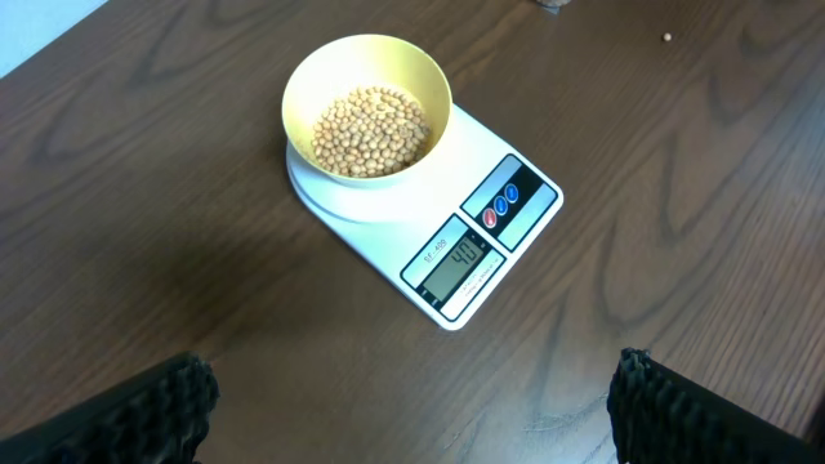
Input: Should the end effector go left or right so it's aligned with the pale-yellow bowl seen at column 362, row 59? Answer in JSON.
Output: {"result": "left"}
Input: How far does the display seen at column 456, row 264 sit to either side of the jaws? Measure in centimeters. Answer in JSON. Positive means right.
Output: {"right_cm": 3.2}
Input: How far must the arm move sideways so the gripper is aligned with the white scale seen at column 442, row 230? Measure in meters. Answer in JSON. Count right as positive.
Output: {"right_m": 0.022}
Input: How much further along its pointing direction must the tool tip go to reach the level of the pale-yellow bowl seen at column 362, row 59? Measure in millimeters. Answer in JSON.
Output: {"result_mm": 280}
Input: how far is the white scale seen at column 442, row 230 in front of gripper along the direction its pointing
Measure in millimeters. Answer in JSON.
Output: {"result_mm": 226}
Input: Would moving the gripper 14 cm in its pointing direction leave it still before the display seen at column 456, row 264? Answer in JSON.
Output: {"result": true}
